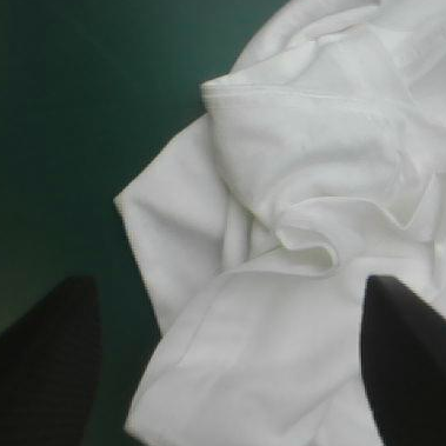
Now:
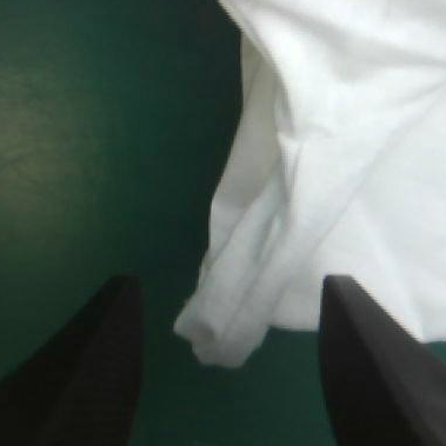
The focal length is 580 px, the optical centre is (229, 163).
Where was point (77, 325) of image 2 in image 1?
on the gripper
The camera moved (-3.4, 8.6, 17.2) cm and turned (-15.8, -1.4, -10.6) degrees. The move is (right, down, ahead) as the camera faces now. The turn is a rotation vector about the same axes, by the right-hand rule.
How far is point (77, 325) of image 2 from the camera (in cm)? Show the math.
Match in image 1: it moves with the camera, so can't triangulate
Depth by eye ≈ 9.4 cm
